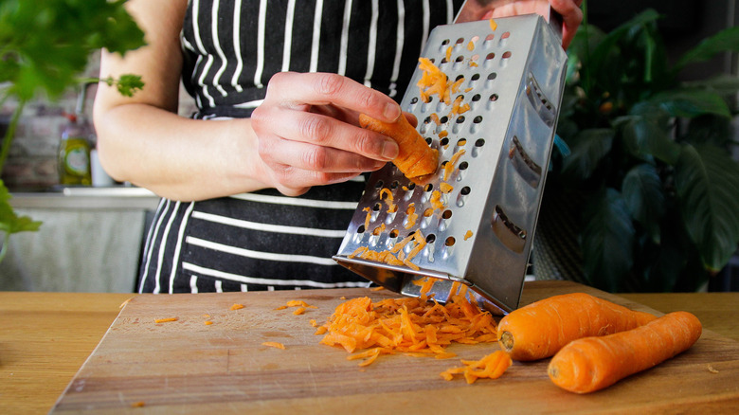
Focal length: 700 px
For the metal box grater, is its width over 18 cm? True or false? False.
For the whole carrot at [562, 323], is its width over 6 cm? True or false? False.
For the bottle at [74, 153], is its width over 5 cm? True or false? True.
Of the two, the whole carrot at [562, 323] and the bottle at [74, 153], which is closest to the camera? whole carrot
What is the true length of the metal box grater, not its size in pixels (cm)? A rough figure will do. 22
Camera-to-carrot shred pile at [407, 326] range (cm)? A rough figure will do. 46
